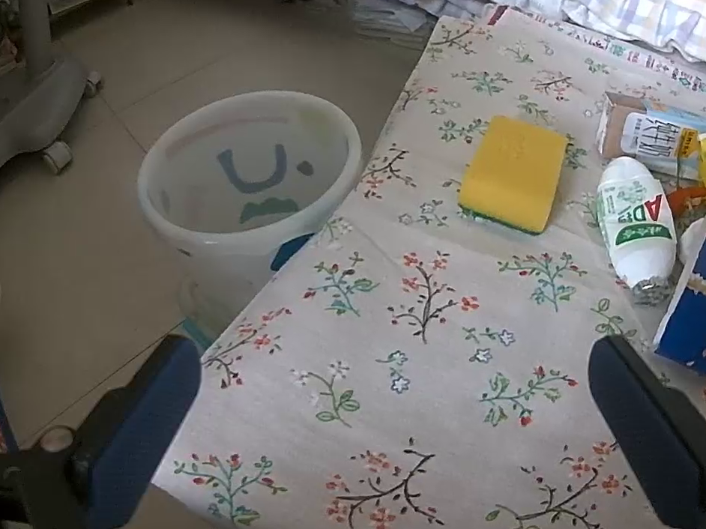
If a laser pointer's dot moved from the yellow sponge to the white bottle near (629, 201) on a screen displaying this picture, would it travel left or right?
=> right
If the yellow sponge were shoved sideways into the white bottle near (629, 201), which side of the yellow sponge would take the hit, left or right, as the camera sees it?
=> right
